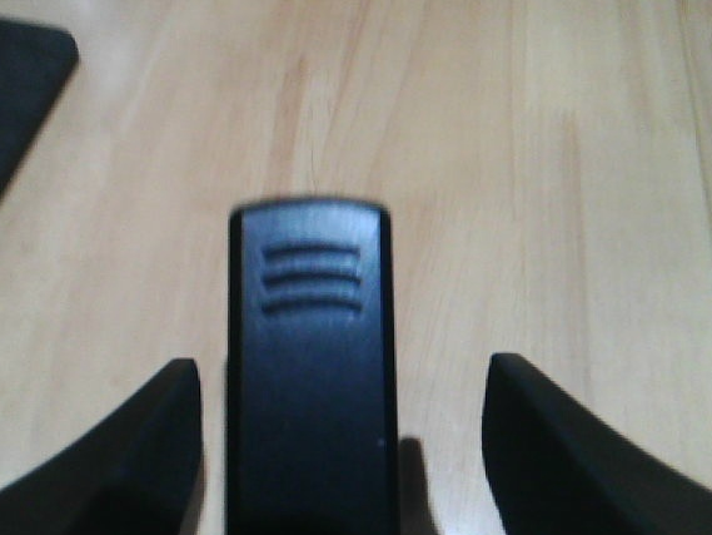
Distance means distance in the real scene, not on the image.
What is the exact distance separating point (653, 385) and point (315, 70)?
18.1cm

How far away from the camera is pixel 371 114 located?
0.257m

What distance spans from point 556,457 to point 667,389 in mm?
135

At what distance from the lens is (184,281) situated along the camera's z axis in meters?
0.214

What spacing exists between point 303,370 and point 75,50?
0.202 meters

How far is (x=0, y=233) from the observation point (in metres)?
0.221

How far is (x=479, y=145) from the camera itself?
0.250 m

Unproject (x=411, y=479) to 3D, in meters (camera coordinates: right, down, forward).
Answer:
(0.016, 0.063, 0.186)

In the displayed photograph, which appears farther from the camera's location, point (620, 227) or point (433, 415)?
point (620, 227)

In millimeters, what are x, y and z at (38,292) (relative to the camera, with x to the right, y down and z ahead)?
(-108, 8, 210)

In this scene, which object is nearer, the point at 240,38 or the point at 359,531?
the point at 359,531

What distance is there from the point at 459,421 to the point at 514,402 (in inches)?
3.71

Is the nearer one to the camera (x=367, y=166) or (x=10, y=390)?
(x=10, y=390)

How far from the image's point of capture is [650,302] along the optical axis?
21.6 centimetres

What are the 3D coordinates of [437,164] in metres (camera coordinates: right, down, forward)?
(0.032, -0.041, 0.244)

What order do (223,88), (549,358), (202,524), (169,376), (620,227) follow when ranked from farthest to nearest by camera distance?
(223,88)
(620,227)
(549,358)
(202,524)
(169,376)

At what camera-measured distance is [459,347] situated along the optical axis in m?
0.205

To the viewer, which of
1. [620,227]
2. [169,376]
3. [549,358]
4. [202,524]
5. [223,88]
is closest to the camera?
[169,376]

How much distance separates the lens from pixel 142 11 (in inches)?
11.15

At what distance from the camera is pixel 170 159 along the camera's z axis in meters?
0.241

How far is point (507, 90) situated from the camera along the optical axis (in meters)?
0.267

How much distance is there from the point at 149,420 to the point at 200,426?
0.74 inches

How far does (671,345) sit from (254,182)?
15.7 cm
